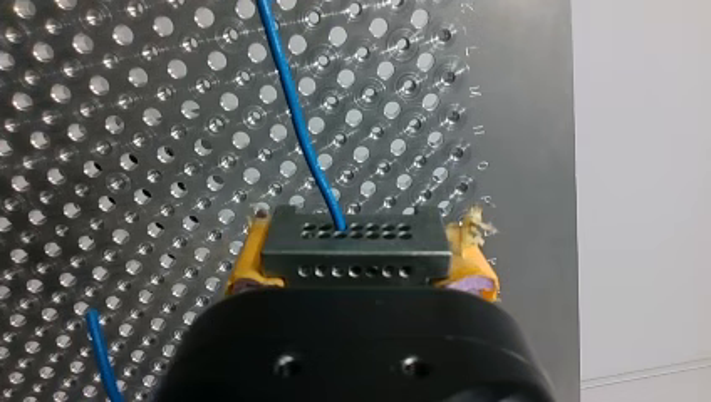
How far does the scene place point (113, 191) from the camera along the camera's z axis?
27.2 centimetres

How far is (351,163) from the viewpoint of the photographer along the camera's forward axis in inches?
10.61

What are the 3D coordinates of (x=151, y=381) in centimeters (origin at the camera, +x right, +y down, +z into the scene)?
(-12.9, 11.1, 32.2)

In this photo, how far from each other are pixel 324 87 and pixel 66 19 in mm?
126

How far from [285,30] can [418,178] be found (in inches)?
4.02

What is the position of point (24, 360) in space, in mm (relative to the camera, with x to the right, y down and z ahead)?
(-209, 97, 318)

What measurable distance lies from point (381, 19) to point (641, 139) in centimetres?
42.5

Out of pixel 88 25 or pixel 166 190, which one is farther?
pixel 166 190

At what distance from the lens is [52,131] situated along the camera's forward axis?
25.9 cm

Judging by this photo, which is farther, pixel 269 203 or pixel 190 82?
pixel 269 203

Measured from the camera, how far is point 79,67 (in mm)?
248

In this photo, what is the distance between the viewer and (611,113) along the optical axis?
0.53 m

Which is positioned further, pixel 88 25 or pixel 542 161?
pixel 542 161

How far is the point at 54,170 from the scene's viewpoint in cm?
26.7

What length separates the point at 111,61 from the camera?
0.25m

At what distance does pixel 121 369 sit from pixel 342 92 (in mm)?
223

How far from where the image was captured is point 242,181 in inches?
10.69
